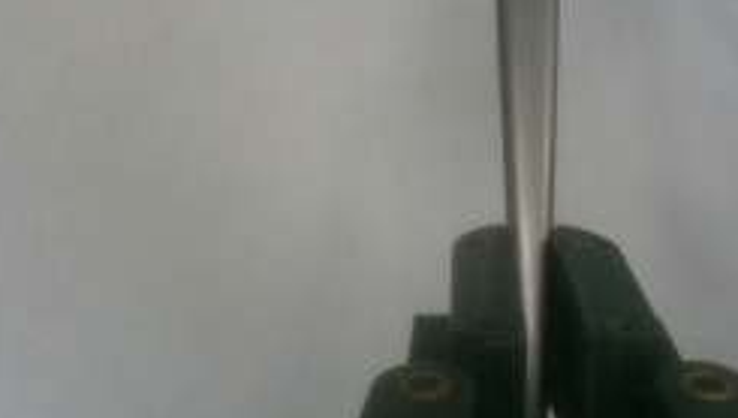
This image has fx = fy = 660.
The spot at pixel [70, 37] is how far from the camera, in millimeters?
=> ~190mm
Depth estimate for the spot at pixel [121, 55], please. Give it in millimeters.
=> ~186mm
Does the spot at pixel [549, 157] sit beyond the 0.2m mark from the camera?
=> no
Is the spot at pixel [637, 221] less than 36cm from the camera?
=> yes
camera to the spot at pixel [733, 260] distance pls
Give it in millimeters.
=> ~145mm
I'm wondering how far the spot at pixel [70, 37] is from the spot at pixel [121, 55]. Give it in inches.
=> ~0.6in
